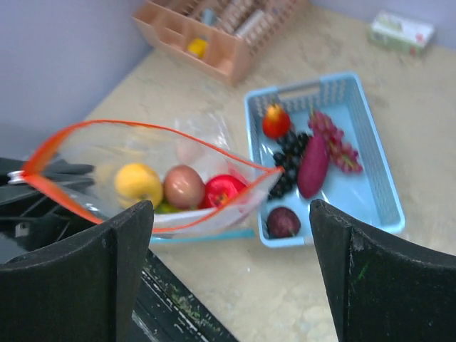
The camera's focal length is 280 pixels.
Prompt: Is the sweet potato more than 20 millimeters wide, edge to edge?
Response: yep

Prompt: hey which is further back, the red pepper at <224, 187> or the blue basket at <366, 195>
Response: the blue basket

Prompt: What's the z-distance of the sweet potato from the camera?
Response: around 485 millimeters

